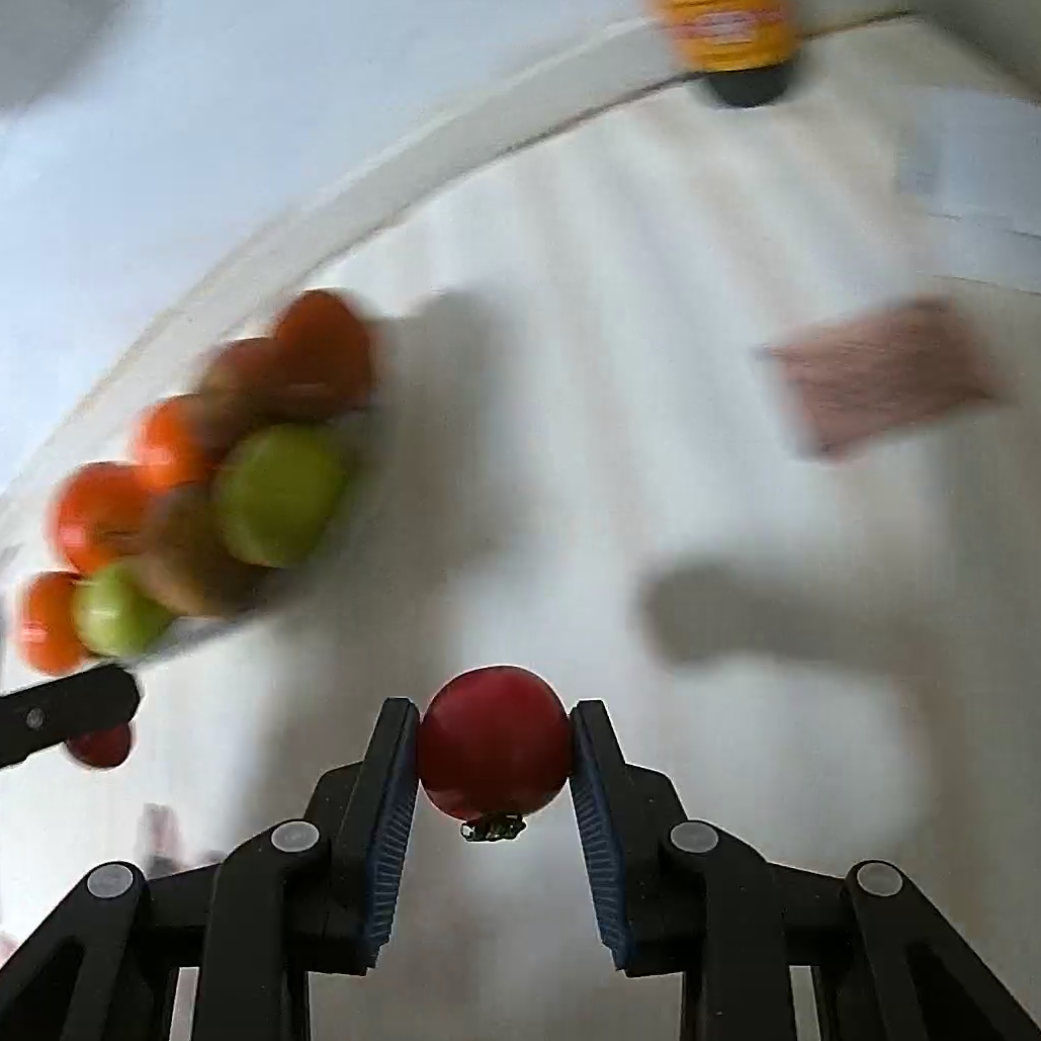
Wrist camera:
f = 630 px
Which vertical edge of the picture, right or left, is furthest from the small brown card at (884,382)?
left
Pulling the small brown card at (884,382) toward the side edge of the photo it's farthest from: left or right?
left
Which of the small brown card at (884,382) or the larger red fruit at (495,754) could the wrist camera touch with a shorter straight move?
the larger red fruit
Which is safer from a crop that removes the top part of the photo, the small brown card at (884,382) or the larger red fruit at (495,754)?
the larger red fruit
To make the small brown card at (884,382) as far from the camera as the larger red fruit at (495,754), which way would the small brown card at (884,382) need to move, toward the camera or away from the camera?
toward the camera
